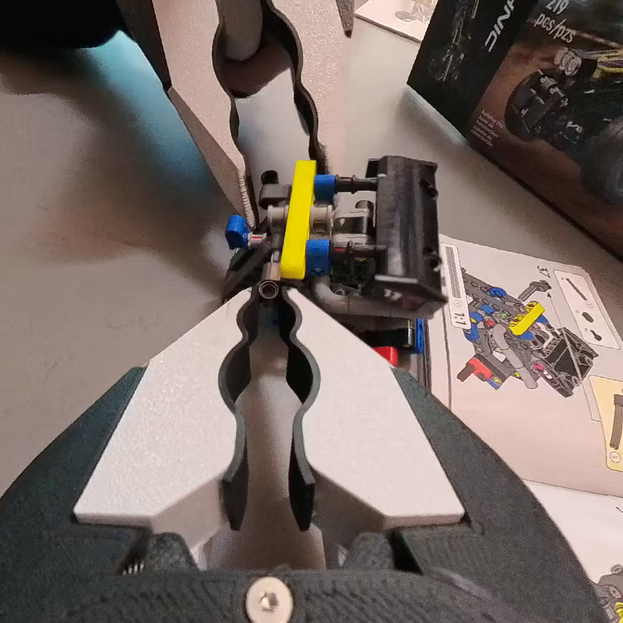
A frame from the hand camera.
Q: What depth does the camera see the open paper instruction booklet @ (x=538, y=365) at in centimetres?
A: approximately 19.9 centimeters
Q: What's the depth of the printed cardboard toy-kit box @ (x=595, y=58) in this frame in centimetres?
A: approximately 23.6 centimeters
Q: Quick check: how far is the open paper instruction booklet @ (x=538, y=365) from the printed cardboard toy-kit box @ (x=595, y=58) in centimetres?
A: approximately 17.1 centimeters
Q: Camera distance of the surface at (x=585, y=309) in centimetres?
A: approximately 23.5 centimeters
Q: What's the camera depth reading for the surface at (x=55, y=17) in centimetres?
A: approximately 24.2 centimeters
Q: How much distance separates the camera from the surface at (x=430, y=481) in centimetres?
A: approximately 7.0 centimeters
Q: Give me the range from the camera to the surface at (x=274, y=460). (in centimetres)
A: approximately 15.9 centimeters
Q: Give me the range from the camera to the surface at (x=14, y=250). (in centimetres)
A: approximately 18.3 centimeters
